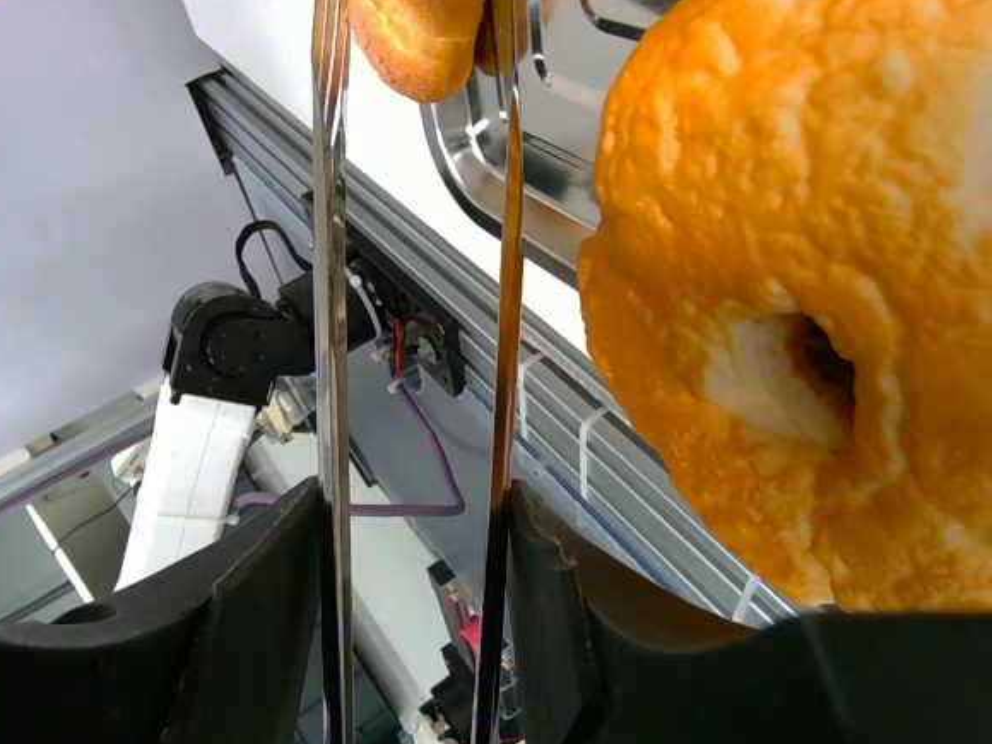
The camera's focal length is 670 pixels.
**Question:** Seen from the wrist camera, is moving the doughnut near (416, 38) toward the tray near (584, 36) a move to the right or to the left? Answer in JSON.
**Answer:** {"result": "right"}

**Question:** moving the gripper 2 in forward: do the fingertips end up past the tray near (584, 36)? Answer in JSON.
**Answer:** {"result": false}

